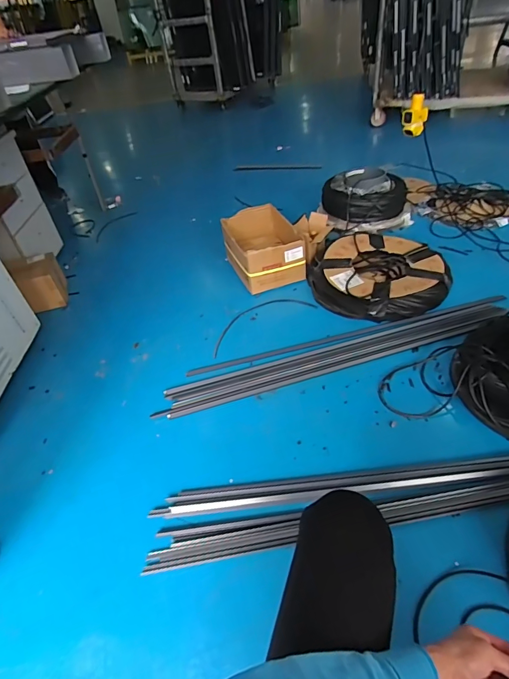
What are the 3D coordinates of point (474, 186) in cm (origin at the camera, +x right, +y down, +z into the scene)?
(112.2, -78.1, 203.1)

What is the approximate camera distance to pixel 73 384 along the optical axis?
138.7 centimetres

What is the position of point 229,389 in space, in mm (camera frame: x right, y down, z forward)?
(-81, 165, 1305)

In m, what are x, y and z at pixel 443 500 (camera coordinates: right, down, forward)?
(0.466, 0.396, 0.981)

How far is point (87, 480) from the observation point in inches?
43.36

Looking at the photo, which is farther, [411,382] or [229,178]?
[229,178]

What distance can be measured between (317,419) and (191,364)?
18.76 inches

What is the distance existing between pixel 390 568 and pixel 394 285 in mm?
1111

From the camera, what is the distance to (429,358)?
4.252 ft

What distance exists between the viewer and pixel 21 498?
1.080 metres

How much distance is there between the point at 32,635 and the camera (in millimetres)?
838

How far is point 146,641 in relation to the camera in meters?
0.831

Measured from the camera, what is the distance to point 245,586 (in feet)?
2.903

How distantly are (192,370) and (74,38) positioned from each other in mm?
1531

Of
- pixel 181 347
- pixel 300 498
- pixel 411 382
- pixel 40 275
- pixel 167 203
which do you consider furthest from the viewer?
pixel 167 203

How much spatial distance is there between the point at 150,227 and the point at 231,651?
2.025 metres

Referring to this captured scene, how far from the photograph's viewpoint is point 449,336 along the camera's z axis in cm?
130.4

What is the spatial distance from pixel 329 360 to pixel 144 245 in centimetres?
126.7

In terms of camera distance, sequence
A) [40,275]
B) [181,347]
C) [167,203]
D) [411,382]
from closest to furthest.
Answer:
[411,382], [181,347], [40,275], [167,203]

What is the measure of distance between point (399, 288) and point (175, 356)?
0.836 meters

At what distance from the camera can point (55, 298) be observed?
1.711 m

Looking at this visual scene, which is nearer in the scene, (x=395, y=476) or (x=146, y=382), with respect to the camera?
(x=395, y=476)

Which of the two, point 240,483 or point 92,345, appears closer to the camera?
point 240,483
